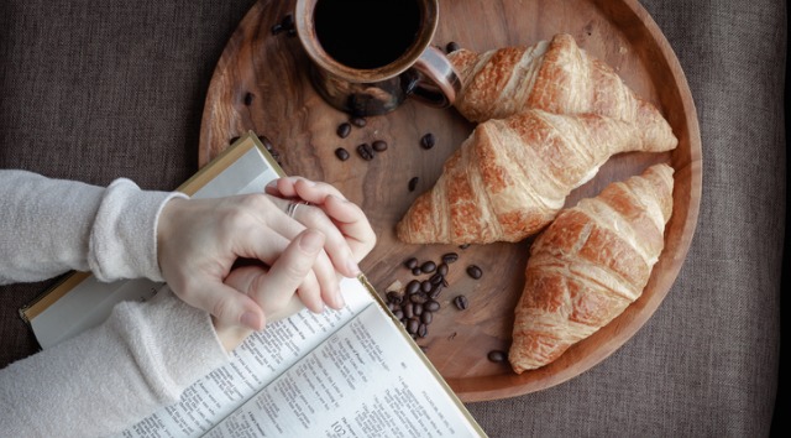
The longest measurement of the gold-edged book page at x=184, y=188 is around 19.3cm.
From where the picture was taken, the gold-edged book page at x=184, y=188 is about 66.0cm away.
The distance from the camera to the knit cuff at x=127, y=233 is 59.1cm.
